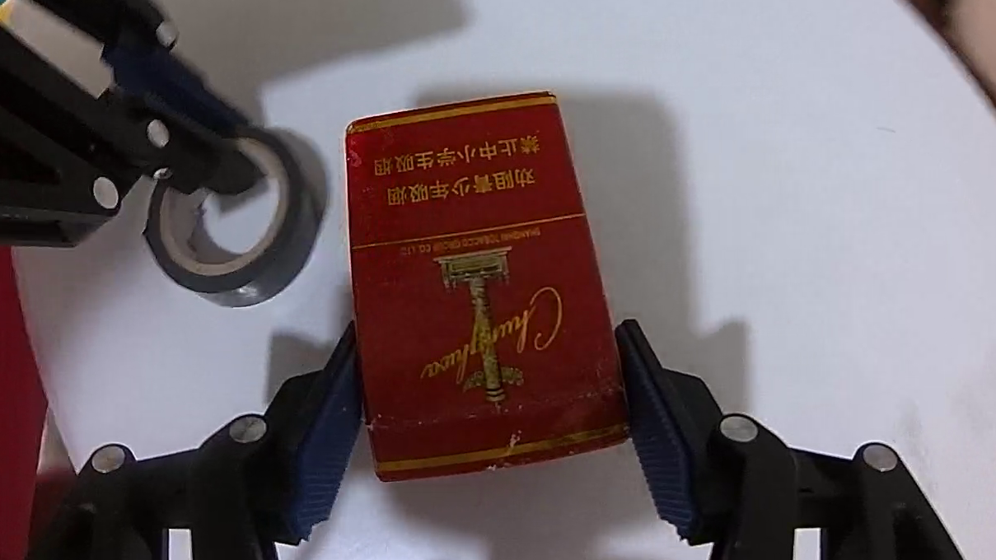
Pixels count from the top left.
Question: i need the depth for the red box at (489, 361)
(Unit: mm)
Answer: Around 99 mm.

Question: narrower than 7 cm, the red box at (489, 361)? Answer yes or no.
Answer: Yes.

